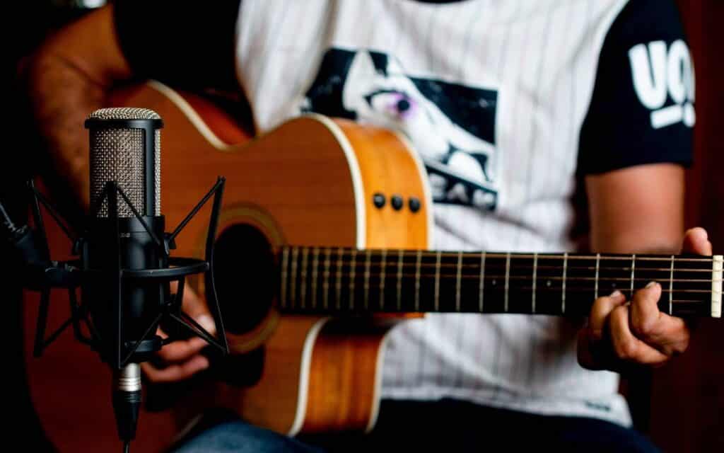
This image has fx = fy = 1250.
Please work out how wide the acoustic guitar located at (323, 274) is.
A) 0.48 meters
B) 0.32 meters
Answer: B
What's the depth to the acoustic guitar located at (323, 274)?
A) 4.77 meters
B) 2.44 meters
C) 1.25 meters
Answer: C
